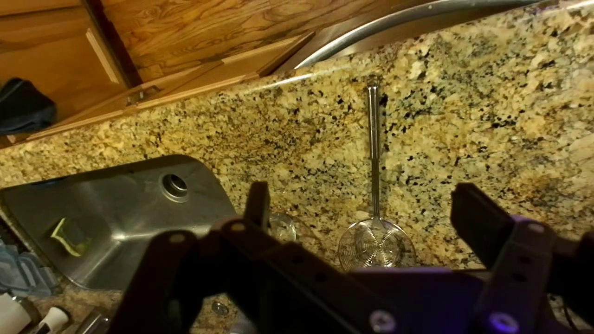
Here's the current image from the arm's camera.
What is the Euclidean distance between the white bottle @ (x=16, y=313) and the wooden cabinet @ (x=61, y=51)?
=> 99.9 centimeters
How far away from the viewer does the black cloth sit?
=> 115.6 centimeters
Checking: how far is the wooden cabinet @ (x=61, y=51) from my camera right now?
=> 137.7 centimeters
